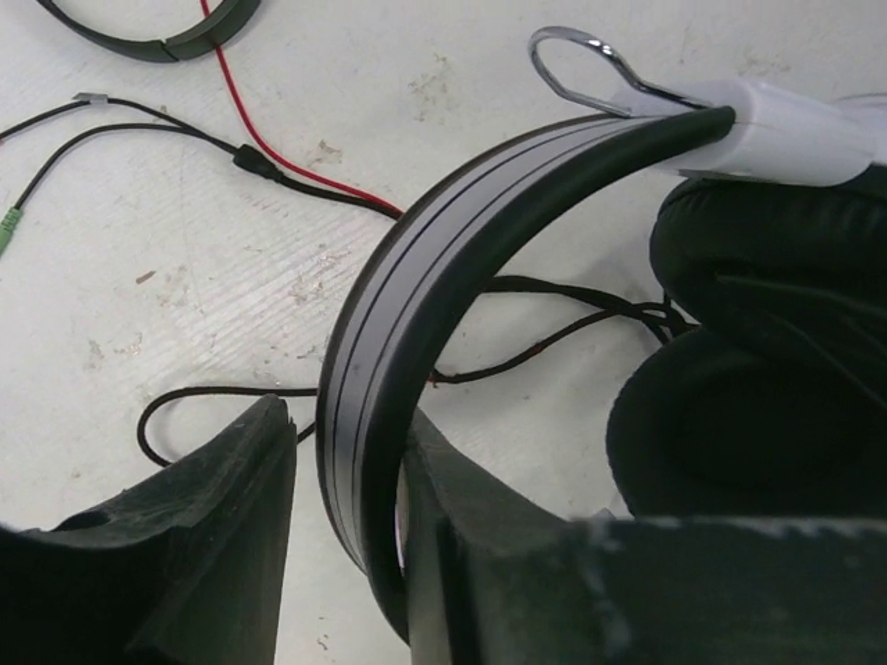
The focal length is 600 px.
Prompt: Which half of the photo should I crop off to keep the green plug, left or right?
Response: Right.

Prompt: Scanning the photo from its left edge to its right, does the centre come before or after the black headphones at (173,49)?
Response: After.

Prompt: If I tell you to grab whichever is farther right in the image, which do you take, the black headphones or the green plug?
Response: The black headphones.

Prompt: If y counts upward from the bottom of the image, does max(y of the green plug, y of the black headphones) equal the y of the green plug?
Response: No.

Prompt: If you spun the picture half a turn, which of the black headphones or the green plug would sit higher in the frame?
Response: The green plug.

